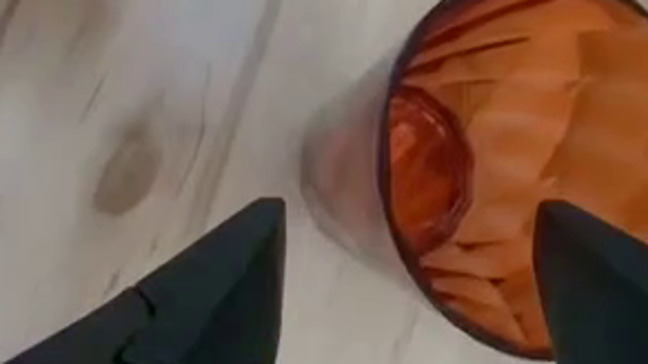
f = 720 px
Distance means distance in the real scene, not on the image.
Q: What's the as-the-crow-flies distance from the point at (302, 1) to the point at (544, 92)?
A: 9.9 centimetres
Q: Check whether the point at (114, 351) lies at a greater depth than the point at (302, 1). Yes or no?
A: no
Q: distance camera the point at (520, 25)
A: 18.9 centimetres
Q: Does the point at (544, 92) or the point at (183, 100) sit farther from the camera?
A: the point at (183, 100)
